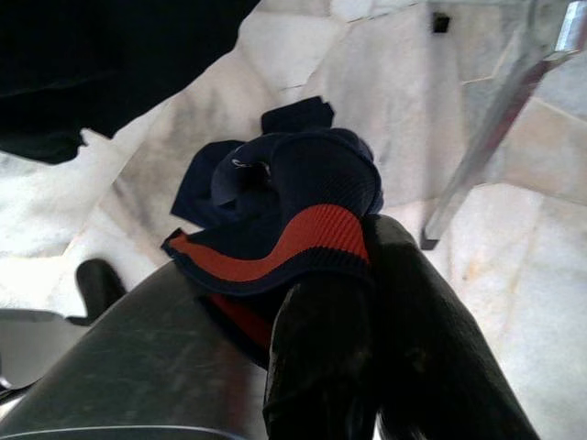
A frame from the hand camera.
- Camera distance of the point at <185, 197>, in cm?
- 60.1 centimetres
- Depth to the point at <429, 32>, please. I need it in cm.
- 59.9 centimetres
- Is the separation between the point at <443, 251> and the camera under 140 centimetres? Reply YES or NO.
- YES
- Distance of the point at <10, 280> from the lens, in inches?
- 25.4 inches
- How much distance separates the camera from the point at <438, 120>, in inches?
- 23.8 inches
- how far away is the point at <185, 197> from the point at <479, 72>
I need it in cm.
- 51.6 centimetres
